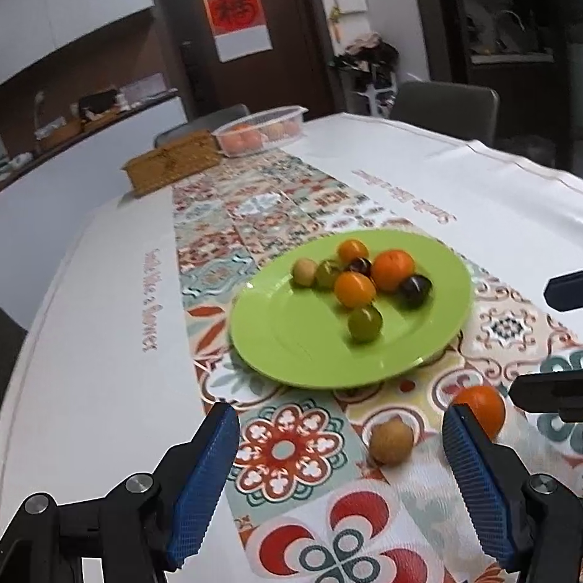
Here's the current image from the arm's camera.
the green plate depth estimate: 332 millimeters.
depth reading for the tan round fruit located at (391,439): 216 millimeters.
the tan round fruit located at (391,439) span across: 29 millimeters.
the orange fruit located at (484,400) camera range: 207 millimeters.
